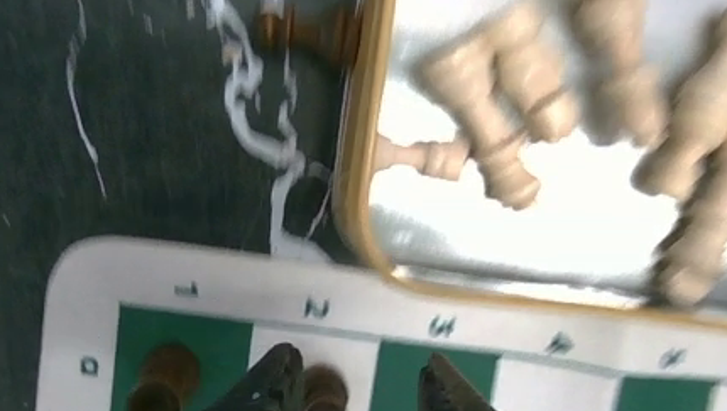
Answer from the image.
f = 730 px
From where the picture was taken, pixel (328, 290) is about 0.21 metres away.
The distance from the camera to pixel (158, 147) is 0.20 metres.
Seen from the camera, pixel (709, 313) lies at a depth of 0.22 metres.
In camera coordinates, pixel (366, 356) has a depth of 0.21 metres.
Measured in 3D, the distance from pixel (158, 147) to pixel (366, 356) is 0.08 metres.
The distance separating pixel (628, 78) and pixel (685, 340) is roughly 0.08 metres.
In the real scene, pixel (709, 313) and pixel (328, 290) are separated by 0.12 metres, point to point.
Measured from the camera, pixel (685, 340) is 0.22 metres away.
